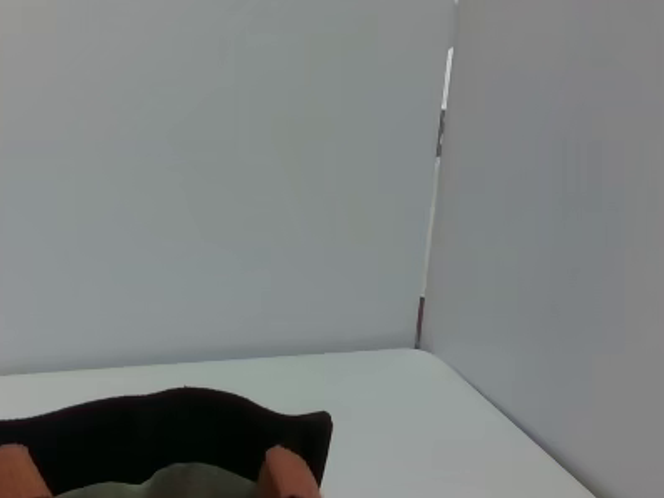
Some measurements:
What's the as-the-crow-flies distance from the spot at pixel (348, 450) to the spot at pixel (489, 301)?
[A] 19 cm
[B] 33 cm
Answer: [A]
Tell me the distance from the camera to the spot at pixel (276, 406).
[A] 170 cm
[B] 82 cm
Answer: [B]
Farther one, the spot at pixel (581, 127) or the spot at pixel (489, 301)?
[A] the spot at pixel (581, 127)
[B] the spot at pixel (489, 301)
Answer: [B]
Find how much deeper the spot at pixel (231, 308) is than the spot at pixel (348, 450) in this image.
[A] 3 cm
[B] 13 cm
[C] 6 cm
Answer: [B]
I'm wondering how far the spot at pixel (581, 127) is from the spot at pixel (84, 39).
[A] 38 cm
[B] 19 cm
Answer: [A]
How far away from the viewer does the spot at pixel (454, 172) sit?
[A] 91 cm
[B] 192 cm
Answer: [A]
